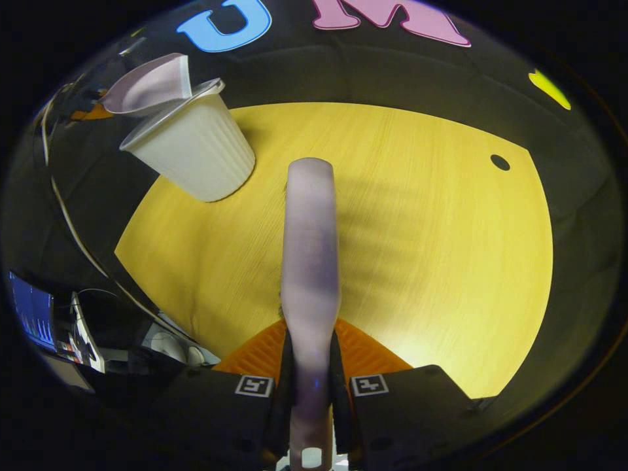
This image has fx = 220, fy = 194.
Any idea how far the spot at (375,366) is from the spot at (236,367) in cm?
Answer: ~6.7 cm
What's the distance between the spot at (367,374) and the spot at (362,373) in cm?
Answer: ~0.2 cm
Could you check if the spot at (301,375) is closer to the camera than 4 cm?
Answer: No
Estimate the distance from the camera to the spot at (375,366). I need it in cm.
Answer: ~7.9 cm
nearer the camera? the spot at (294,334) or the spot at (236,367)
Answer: The spot at (236,367)
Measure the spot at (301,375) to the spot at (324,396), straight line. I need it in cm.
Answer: ~2.1 cm
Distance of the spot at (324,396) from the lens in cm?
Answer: ~8.4 cm
